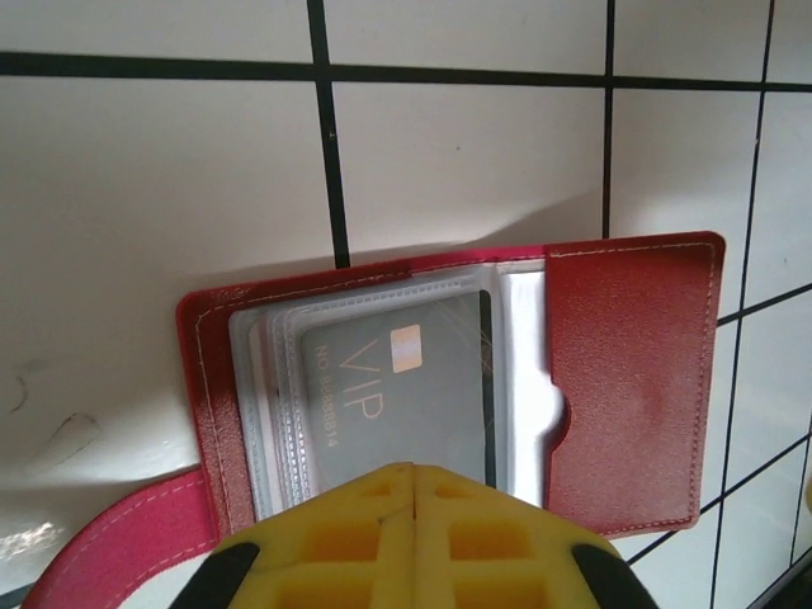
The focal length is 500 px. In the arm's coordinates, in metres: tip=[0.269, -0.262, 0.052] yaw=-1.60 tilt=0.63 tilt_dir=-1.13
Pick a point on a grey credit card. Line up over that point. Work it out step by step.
Grey credit card: at (393, 393)
Spot straight below the gripper: (338, 430)
Gap right in the image ~ 0.015 m
Gap up in the image ~ 0.006 m
Image right, in the arm's axes = (cos(yaw), sin(yaw)) = (cos(-1.60), sin(-1.60)) = (-0.029, -1.000)
Image up, in the arm's axes = (-sin(yaw), cos(yaw)) = (1.000, -0.029)
Move = gap right * image right + gap up * image up = 0.015 * (-0.029, -1.000) + 0.006 * (1.000, -0.029) = (0.006, -0.015) m
Goal = tip + move = (0.269, -0.262) + (0.006, -0.015) = (0.275, -0.277) m
Distance to move = sqrt(0.006**2 + (-0.015)**2) = 0.016 m
Already lined up (within 0.02 m)? 0.016 < 0.02, so yes
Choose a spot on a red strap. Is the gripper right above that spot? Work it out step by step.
Red strap: at (114, 546)
Spot straight below the gripper: (338, 430)
Gap right in the image ~ -0.048 m
Gap up in the image ~ -0.019 m
Image right, in the arm's axes = (cos(yaw), sin(yaw)) = (cos(-1.60), sin(-1.60)) = (-0.029, -1.000)
Image up, in the arm's axes = (-sin(yaw), cos(yaw)) = (1.000, -0.029)
Move = gap right * image right + gap up * image up = -0.048 * (-0.029, -1.000) + (-0.019) * (1.000, -0.029) = (-0.018, 0.049) m
Goal = tip + move = (0.269, -0.262) + (-0.018, 0.049) = (0.251, -0.213) m
Distance to move = sqrt((-0.018)**2 + 0.049**2) = 0.052 m
Lined up (within 0.02 m)? 0.052 >= 0.02, so no
